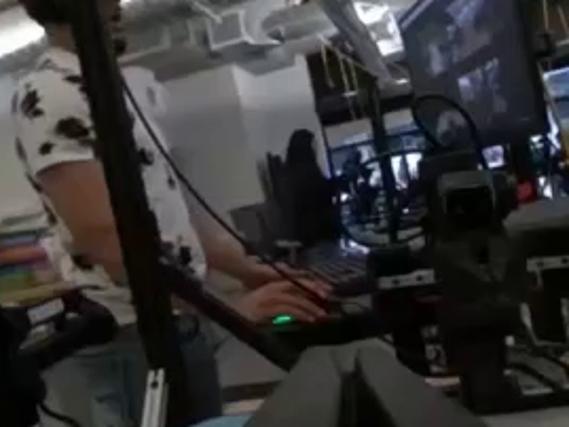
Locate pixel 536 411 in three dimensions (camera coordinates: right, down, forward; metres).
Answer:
(0.269, 0.212, 0.723)

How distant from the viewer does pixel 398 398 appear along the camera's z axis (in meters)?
0.085

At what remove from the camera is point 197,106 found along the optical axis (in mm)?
4962

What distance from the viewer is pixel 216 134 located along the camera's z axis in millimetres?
4940

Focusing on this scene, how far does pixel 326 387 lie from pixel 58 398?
0.919 metres

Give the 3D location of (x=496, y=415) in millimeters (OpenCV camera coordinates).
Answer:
(230, 220, 735)

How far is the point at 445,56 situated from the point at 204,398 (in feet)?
2.928

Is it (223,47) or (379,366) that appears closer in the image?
(379,366)

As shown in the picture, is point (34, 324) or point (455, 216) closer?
point (455, 216)

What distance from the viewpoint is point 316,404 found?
0.084 metres

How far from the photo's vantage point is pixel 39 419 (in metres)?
0.915

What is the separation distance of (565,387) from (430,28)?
3.027 feet

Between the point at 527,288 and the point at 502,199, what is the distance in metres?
0.082

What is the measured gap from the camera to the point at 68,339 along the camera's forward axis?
903 mm

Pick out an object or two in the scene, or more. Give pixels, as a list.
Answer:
- person [94, 193]

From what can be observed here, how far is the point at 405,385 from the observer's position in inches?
3.53

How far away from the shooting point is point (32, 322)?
36.35 inches

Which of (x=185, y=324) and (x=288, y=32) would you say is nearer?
(x=185, y=324)
